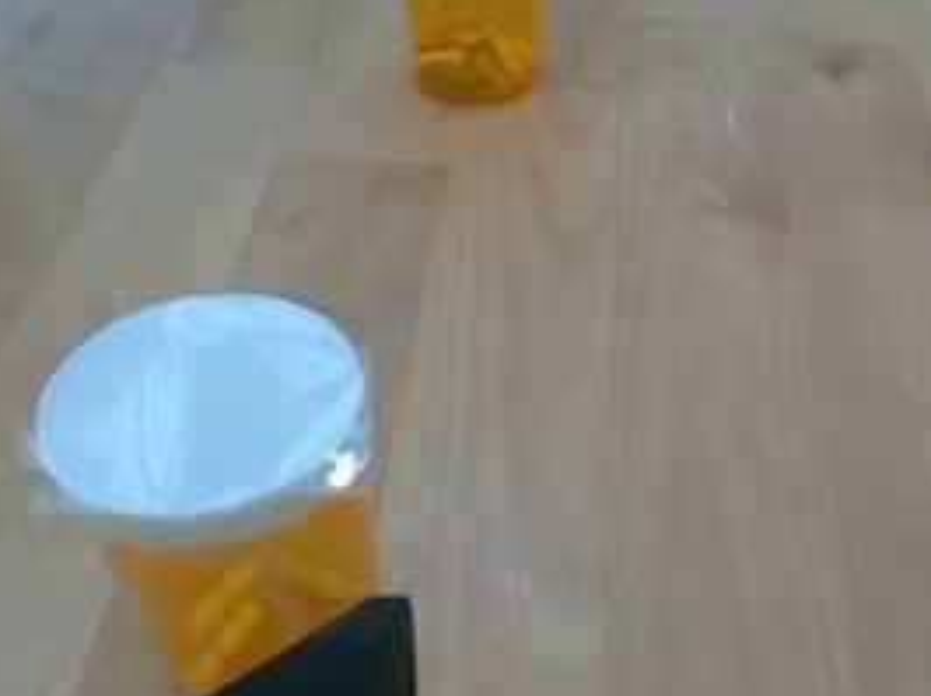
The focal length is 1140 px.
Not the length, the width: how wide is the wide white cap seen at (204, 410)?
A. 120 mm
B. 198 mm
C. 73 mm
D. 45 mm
D
